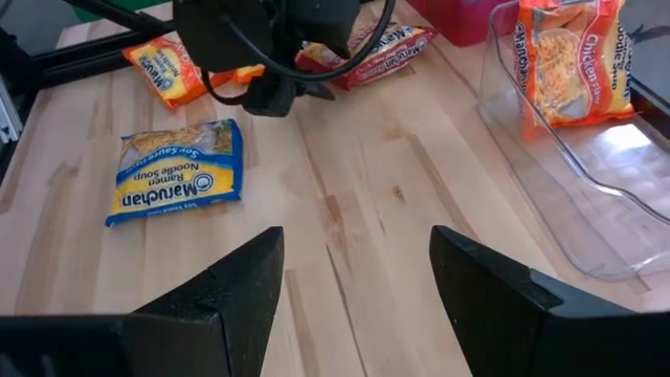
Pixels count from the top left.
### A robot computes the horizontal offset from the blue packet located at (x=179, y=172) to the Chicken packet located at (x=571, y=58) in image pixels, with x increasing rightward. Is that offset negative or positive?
positive

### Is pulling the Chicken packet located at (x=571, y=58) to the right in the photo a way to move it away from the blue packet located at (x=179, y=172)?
yes

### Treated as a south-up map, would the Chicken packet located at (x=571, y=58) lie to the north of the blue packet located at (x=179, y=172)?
no

